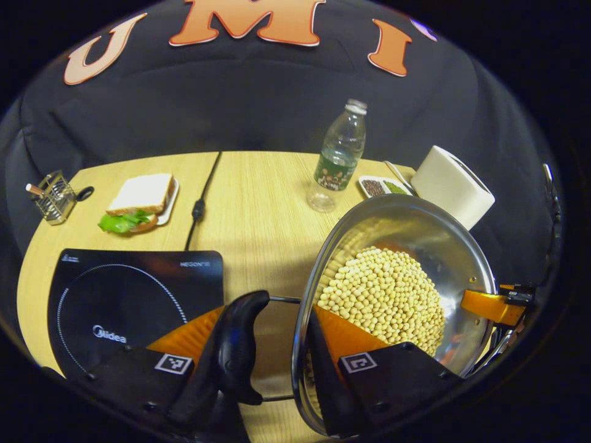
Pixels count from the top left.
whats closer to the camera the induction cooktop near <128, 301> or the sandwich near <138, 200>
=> The induction cooktop
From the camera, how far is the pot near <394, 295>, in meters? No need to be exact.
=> 0.19 m
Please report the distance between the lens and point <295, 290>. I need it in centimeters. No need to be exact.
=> 23 cm
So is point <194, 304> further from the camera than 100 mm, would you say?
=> Yes
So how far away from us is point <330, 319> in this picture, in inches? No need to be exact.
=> 5 in
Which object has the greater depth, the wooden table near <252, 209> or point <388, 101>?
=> Point <388, 101>
